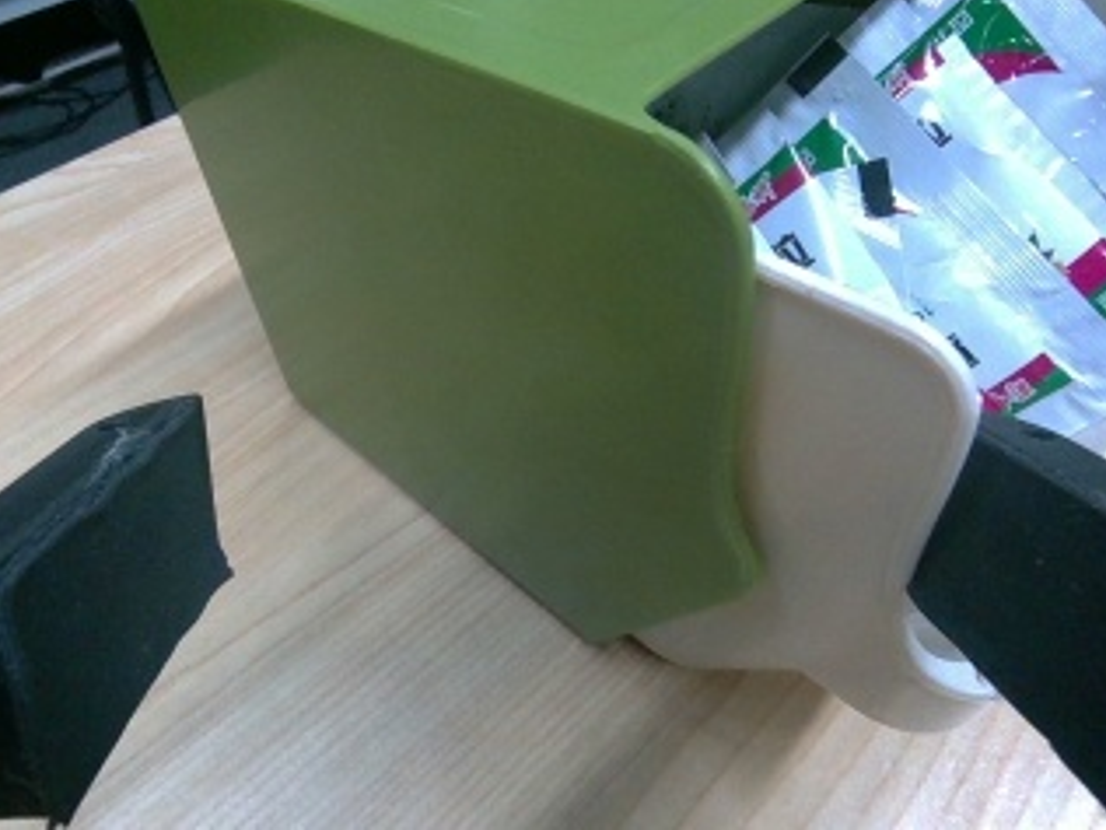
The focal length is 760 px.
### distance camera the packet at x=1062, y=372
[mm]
131 millimetres

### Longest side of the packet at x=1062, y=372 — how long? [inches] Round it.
3 inches

